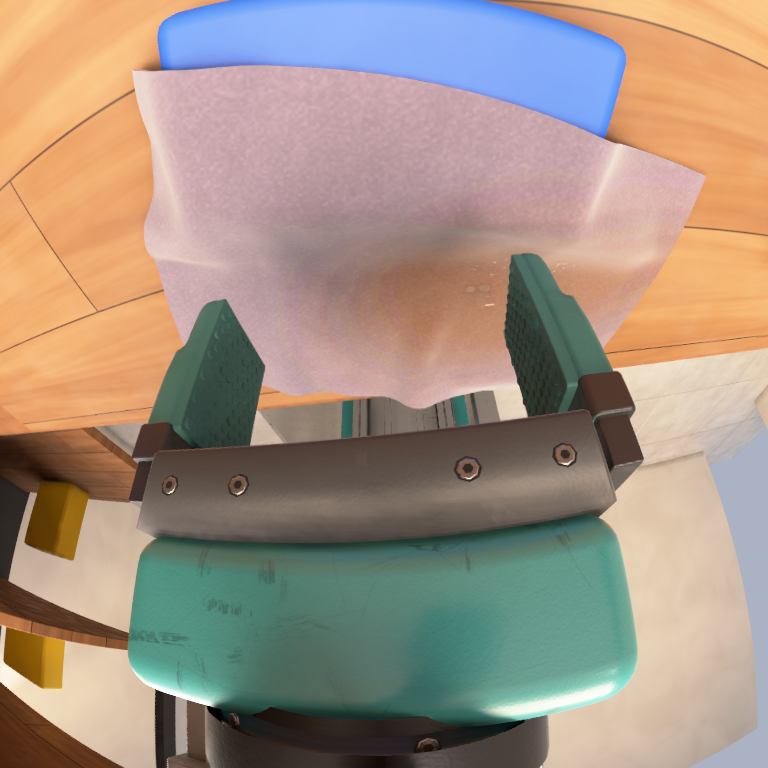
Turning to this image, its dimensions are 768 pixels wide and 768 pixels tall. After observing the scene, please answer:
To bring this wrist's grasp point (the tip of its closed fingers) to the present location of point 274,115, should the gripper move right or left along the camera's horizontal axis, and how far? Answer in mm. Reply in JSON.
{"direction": "left", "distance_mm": 33}

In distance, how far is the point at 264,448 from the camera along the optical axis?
0.07 meters

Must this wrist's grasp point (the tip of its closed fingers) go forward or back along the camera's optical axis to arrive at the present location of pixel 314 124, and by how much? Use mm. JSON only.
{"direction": "back", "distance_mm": 22}

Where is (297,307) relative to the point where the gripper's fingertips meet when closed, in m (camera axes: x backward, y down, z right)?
(-0.080, -0.020, -0.045)

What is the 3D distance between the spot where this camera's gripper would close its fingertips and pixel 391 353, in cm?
11.4

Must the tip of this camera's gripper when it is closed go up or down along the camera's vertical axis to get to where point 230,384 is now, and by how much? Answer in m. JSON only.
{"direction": "down", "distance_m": 0.024}

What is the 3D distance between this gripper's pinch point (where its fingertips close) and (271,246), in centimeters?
6.9

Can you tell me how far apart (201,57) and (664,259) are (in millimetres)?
251

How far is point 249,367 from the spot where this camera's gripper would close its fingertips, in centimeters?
4.9

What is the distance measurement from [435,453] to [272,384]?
217 millimetres

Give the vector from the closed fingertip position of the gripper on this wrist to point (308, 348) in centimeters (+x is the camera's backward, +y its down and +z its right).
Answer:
(-10.7, 0.1, -4.4)

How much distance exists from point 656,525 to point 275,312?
2924 millimetres

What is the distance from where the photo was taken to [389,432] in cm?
63.1

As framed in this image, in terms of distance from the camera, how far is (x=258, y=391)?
0.14m

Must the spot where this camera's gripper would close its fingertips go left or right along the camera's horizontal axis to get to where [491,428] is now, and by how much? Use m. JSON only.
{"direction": "right", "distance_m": 0.024}

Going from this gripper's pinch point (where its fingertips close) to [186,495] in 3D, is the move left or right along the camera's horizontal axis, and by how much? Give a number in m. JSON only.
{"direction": "left", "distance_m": 0.036}

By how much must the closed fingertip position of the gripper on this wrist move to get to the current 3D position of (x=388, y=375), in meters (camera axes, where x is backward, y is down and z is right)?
(-0.132, 0.018, 0.007)

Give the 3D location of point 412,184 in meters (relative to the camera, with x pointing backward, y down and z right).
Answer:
(-0.127, -0.074, 0.011)

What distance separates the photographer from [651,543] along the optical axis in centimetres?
199.9

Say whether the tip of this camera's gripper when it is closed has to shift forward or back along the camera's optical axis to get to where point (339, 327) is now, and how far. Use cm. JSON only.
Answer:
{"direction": "forward", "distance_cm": 9.4}
